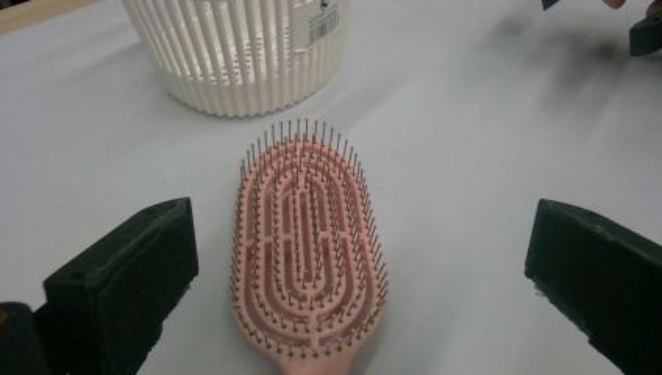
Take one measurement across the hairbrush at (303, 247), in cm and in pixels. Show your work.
Real size ≈ 7.7 cm
Edge pixels: (234, 247), (380, 247)
Size in the image = 380 − 234 = 146 px
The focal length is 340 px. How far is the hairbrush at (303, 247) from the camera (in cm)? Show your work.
Distance = focal length × real size ÷ size in the image = 340 × 7.7 ÷ 146 = 17.9 cm
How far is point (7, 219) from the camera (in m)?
0.183
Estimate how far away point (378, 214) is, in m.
0.198
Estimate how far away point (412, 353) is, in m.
0.155
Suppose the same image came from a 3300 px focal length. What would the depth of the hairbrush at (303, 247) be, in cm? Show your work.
Distance = focal length × real size ÷ size in the image = 3300 × 7.7 ÷ 146 = 174.0 cm
